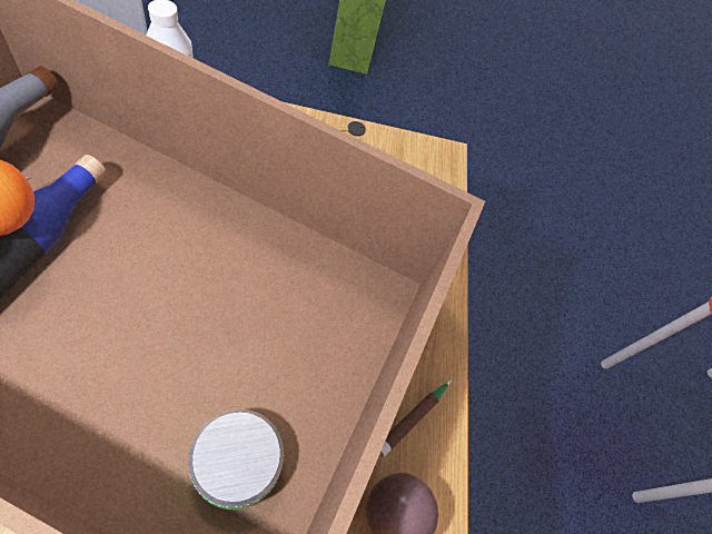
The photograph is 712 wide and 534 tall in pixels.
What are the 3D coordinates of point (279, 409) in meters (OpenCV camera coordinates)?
(-0.078, 0.147, 0.520)

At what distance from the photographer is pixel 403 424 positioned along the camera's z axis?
52.7 cm

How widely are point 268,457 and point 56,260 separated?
32.1 cm

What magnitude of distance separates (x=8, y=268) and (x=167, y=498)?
0.272 m

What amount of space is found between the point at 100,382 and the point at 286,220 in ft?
0.902

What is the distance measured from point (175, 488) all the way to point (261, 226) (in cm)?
30.5

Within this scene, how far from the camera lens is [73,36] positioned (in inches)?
21.59

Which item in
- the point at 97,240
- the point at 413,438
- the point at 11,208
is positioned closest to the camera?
the point at 11,208

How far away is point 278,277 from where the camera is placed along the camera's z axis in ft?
1.953

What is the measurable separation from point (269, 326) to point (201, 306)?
7.8 cm

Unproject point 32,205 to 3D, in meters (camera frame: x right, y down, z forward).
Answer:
(-0.308, -0.059, 0.482)

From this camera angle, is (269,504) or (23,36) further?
(23,36)

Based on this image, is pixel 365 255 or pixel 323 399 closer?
pixel 323 399

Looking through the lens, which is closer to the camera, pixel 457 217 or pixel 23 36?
pixel 457 217

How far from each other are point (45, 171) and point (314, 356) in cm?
39.3

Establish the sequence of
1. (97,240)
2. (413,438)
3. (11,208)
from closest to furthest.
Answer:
(11,208) → (413,438) → (97,240)

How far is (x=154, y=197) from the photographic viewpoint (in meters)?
0.617

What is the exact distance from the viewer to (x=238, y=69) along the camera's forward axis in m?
1.925

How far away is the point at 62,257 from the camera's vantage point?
557 millimetres

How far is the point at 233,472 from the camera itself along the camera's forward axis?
451 millimetres

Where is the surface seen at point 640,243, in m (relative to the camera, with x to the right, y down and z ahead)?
(1.052, -0.089, 1.871)

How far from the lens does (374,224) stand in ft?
1.886

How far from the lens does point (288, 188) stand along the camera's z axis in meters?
0.593
